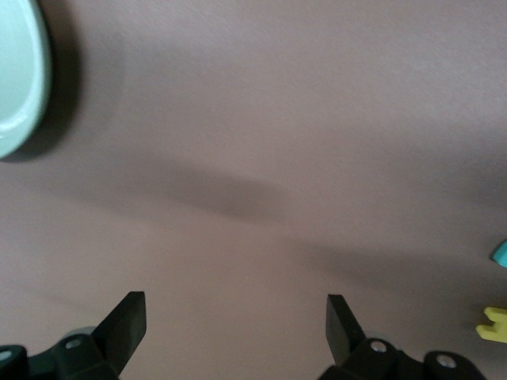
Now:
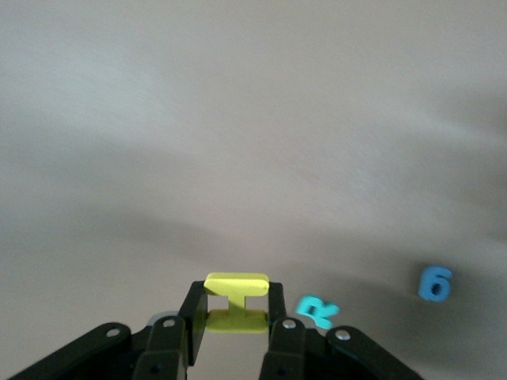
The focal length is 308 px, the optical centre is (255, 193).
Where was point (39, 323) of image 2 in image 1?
[197, 260]
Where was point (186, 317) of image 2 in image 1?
on the gripper
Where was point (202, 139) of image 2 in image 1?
[399, 41]
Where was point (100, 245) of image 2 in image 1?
[260, 183]
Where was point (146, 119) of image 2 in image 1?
[321, 17]
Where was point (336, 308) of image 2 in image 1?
out of view
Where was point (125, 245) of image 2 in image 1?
[289, 181]
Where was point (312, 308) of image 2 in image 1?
out of view
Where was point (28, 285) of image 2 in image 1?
[184, 224]
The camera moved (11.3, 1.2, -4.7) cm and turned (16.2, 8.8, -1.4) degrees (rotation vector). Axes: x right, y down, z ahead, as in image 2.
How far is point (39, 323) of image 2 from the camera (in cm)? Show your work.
Same point in image 1: (197, 260)
Lens distortion: small
With the camera's turn undone = (197, 260) rotated by (-16.2, -8.8, 1.4) degrees = (133, 364)
Shift in x = 133 − 39 = 94 px
Pixels from centre = 133 − 255 = -122 px
Depth = (focal length × move right − pixels from centre × move ahead) / shift = (308 × 11.3 − (-122) × (-4.7)) / 94 = (3480.4 − 573.4) / 94 = 2907 / 94 = 30.9 cm
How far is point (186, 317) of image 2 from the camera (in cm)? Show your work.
Same point in image 1: it moves with the camera, so can't triangulate
Depth by eye ≈ 12.4 cm
